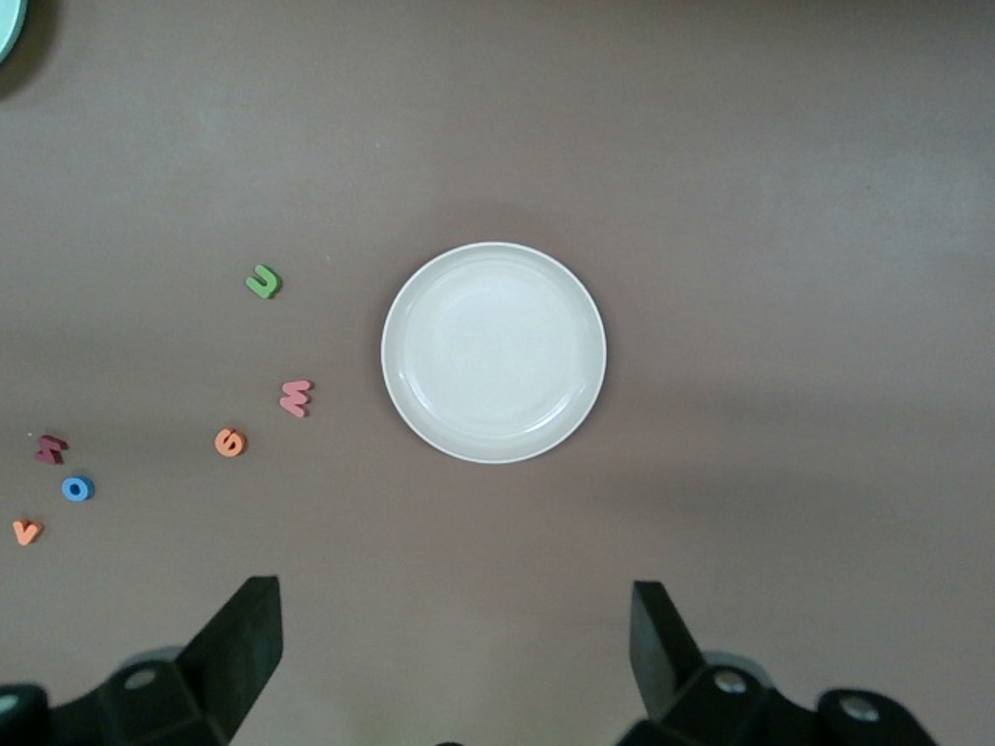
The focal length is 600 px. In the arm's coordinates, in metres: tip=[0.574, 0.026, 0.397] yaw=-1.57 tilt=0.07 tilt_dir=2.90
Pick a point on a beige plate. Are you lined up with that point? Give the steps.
Beige plate: pixel (493, 353)
Going straight down, the gripper lands at: (492, 362)
Offset right in the image ≈ 0.001 m
Offset up in the image ≈ 0.008 m
Image right, in the arm's axes = (cos(yaw), sin(yaw)) = (cos(-1.57), sin(-1.57)) = (0.001, -1.000)
Image up, in the arm's axes = (-sin(yaw), cos(yaw)) = (1.000, 0.001)
Move = offset right × image right + offset up × image up = 0.001 × (0.001, -1.000) + 0.008 × (1.000, 0.001) = (0.008, -0.001) m
New position = tip + move = (0.574, 0.026) + (0.008, -0.001) = (0.582, 0.025) m
Length of the move = √(0.008² + (-0.001)²) = 0.008 m
Lined up (within 0.02 m)? 0.008 < 0.02, so yes
